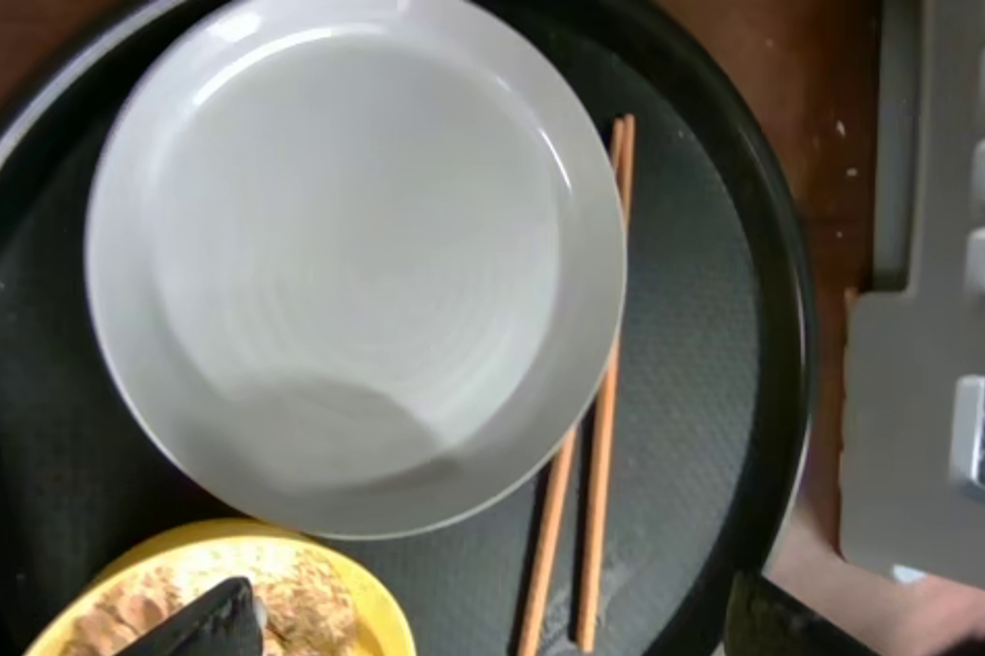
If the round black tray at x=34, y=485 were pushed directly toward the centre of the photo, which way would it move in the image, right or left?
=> Right.
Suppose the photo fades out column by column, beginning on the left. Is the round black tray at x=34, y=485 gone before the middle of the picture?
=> Yes.
